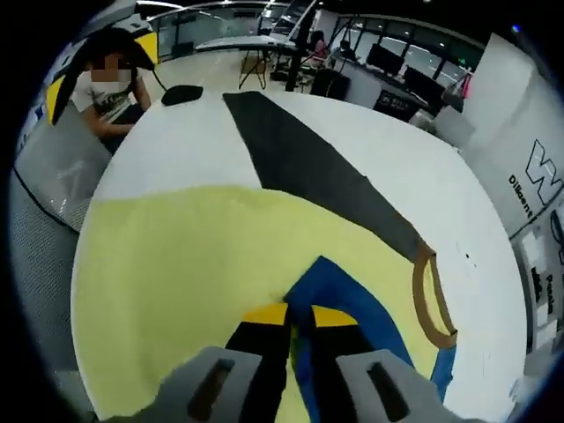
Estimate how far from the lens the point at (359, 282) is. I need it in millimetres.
About 160 mm from the camera.
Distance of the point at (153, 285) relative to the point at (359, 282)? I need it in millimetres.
roughly 186 mm
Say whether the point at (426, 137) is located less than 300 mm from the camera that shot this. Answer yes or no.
No.
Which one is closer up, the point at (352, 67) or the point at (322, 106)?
the point at (322, 106)
